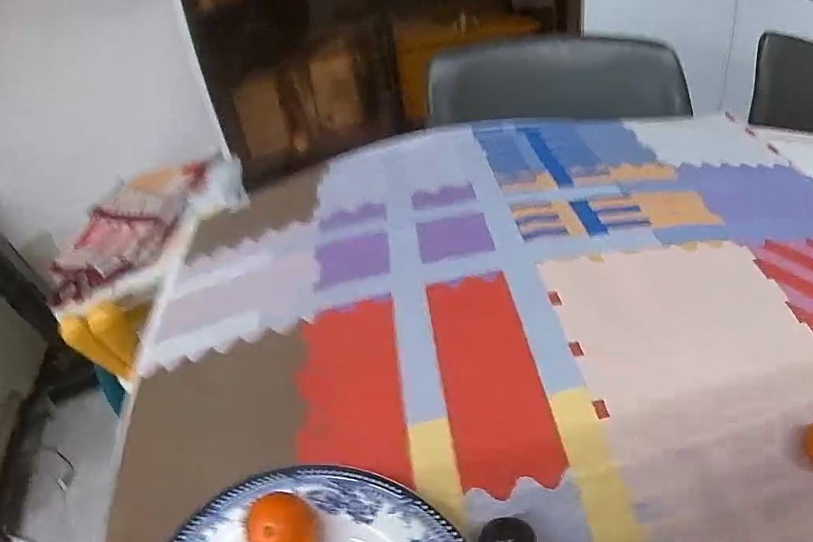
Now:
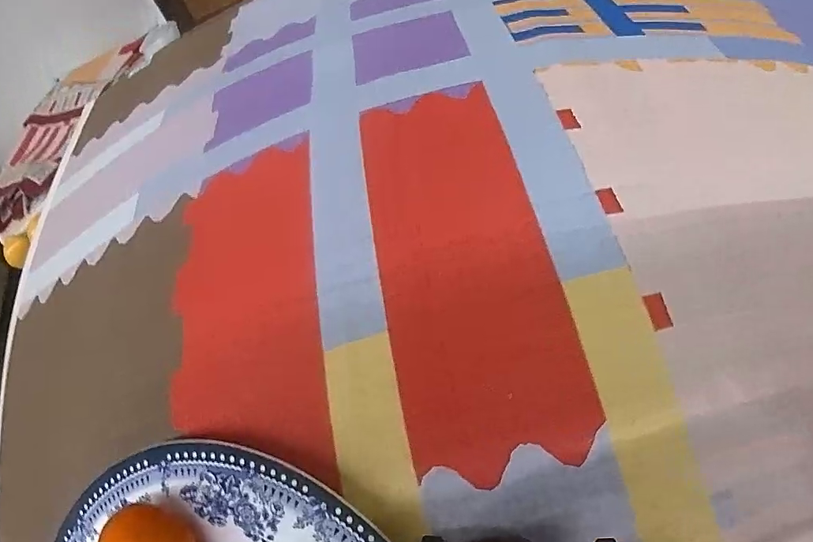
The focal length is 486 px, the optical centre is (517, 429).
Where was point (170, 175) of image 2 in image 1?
[284, 301]
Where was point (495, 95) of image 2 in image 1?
[510, 280]
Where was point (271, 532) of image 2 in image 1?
[372, 517]
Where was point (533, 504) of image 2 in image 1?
[528, 508]
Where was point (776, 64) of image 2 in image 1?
[698, 244]
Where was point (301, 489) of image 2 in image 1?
[397, 492]
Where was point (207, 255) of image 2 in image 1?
[324, 362]
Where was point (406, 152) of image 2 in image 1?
[456, 315]
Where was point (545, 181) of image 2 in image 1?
[539, 337]
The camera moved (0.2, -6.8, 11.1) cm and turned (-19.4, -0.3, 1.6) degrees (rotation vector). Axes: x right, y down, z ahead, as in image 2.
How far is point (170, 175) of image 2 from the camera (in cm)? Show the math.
Same point in image 1: (284, 301)
Lens distortion: too large to triangulate
Depth ≈ 18.9 cm
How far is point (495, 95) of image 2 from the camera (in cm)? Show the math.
Same point in image 1: (510, 280)
Lens distortion: too large to triangulate
Depth ≈ 18.4 cm
